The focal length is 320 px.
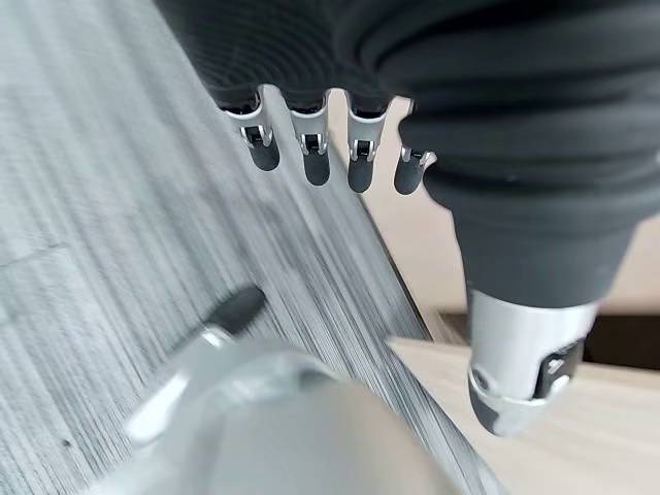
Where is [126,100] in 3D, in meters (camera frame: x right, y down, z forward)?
(-0.372, -0.288, 0.565)

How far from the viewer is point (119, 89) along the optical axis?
563 mm

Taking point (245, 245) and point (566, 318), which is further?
point (245, 245)

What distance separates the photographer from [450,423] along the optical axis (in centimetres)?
72.0

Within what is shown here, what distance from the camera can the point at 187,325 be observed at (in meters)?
0.554

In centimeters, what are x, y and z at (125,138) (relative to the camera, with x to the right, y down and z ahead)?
(-36.9, -21.8, 55.8)

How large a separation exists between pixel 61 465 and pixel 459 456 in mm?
729

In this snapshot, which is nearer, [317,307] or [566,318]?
[566,318]

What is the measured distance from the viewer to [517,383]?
0.080m

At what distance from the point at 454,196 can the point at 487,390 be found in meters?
0.055

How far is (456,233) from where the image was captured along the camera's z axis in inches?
2.93

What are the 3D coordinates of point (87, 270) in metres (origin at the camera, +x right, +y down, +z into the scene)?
(-0.401, 0.009, 0.515)

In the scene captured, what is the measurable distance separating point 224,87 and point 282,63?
0.027 meters

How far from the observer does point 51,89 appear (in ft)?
1.735

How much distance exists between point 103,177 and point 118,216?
6.8 centimetres

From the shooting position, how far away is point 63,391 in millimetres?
483

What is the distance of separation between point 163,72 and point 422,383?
799mm

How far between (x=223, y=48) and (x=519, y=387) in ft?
0.350

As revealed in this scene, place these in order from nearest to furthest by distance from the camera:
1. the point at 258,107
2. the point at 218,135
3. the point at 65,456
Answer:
1. the point at 258,107
2. the point at 65,456
3. the point at 218,135

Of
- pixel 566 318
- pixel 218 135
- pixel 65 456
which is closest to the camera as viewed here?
pixel 566 318

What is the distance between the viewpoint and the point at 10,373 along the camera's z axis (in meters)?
0.463

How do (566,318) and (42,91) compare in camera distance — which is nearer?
(566,318)

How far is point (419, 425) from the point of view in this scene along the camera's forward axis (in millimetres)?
692
